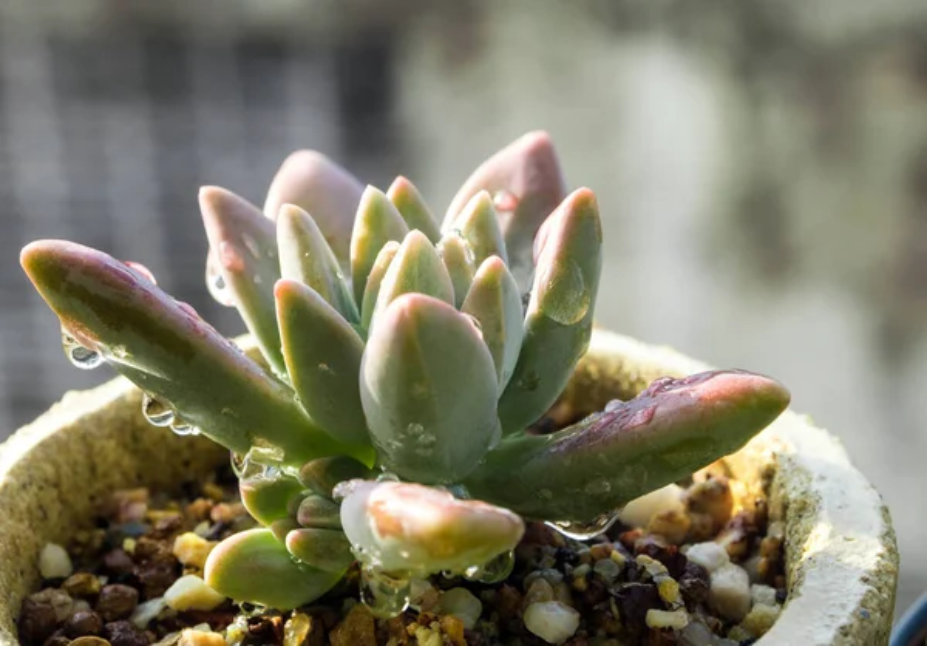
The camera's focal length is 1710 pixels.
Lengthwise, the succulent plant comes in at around 5.7 cm.
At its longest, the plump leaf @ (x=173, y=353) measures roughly 3.2 cm.
